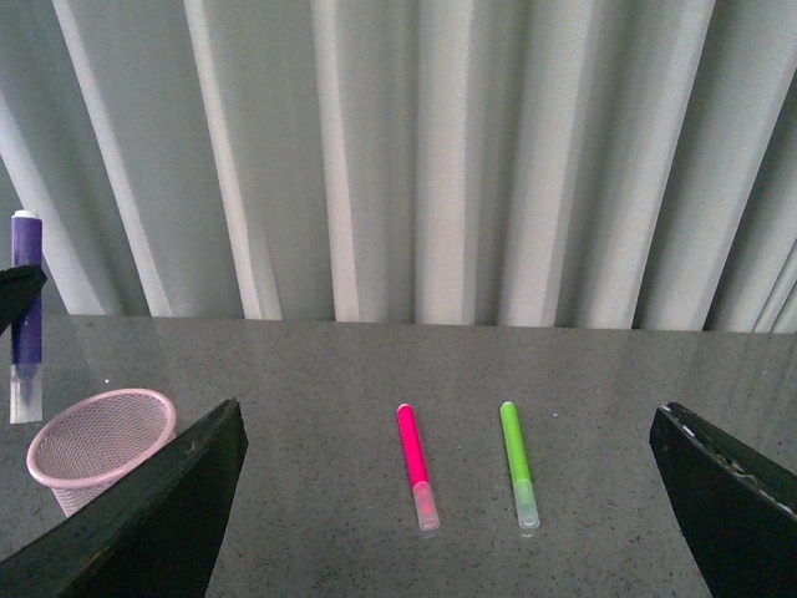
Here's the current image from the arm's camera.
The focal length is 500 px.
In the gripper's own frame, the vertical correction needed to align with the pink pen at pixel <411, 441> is 26.2 centimeters down.
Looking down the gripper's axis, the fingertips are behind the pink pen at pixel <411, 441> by 25.1 centimeters.
